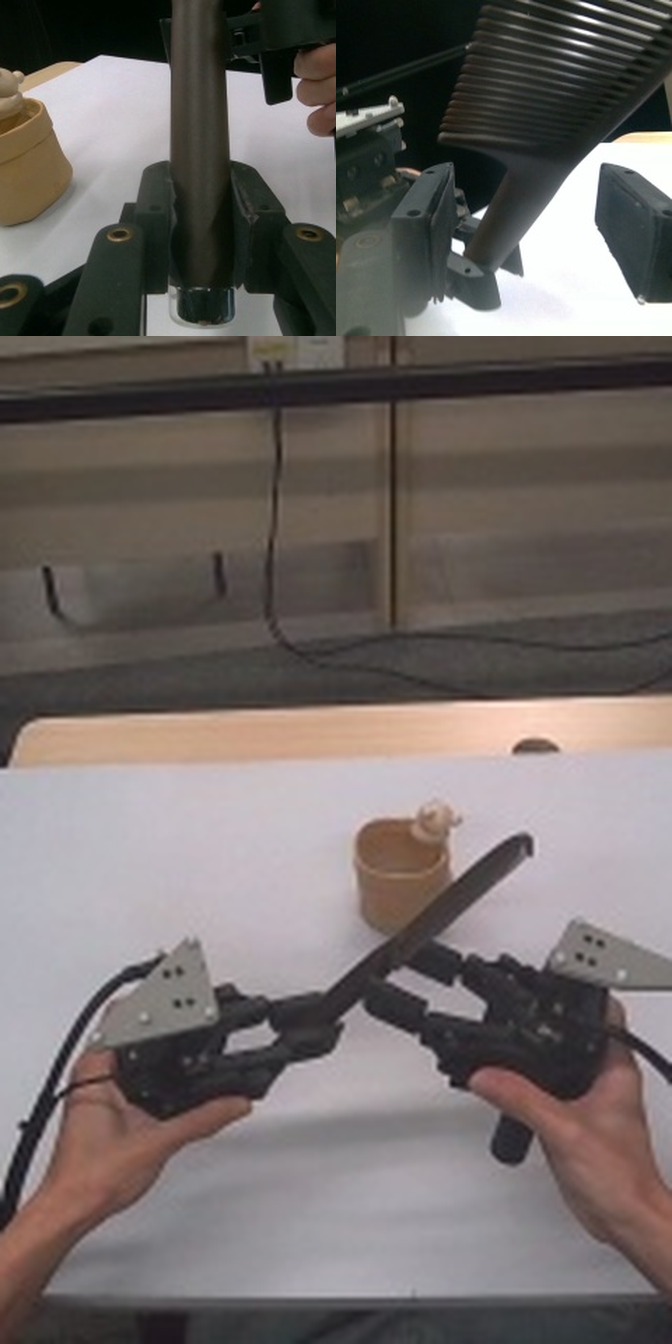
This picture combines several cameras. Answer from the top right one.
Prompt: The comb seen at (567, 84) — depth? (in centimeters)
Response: 8.6 cm

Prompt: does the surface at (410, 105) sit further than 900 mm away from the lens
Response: Yep

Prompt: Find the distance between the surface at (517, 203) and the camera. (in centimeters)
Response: 11.4 cm

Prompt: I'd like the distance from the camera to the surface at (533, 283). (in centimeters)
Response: 29.5 cm

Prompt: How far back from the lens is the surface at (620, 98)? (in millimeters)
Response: 89 mm

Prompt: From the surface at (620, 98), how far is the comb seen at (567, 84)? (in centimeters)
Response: 1.7 cm

